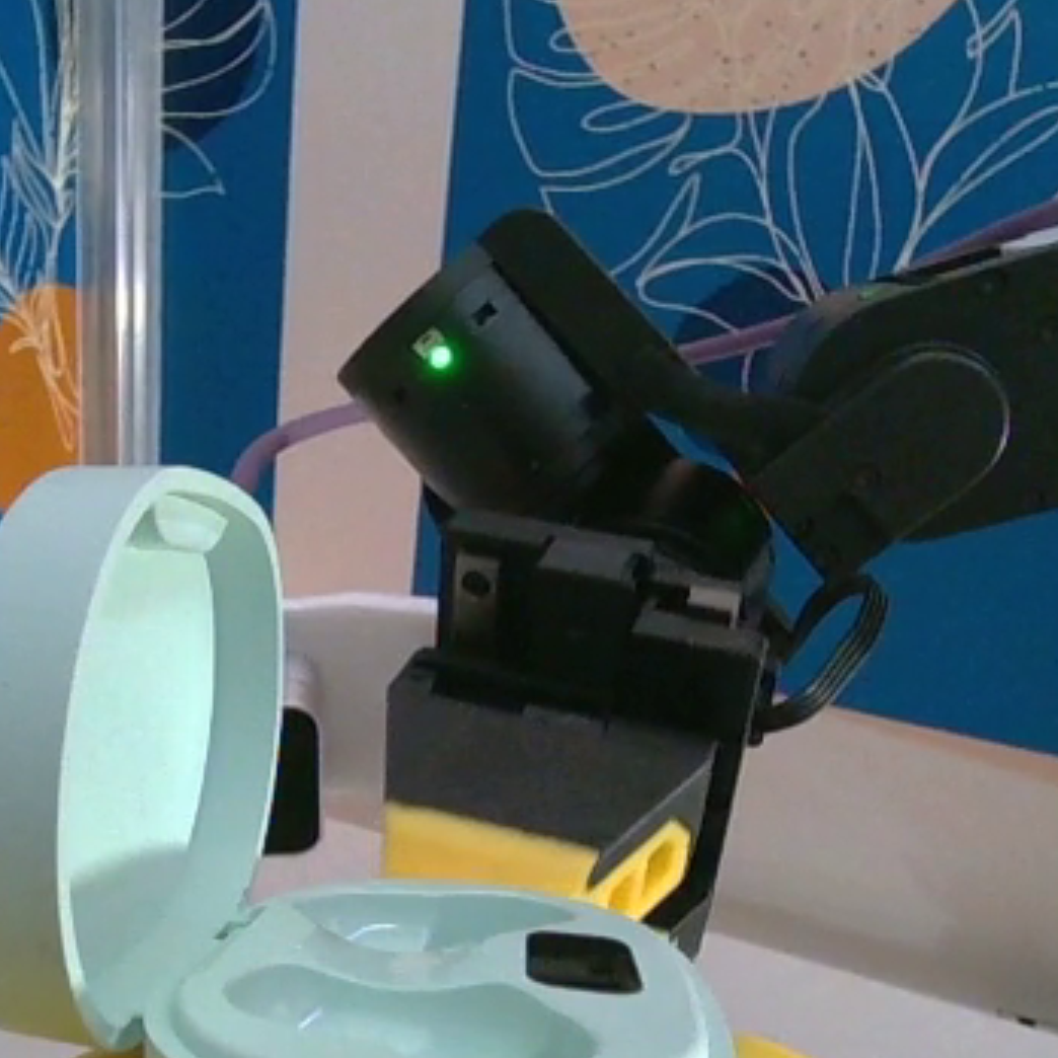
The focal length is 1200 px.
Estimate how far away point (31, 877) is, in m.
0.07
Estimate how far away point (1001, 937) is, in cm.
70.5
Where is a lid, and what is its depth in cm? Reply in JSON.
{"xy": [107, 715], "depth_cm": 9.4}
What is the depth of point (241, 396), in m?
0.83
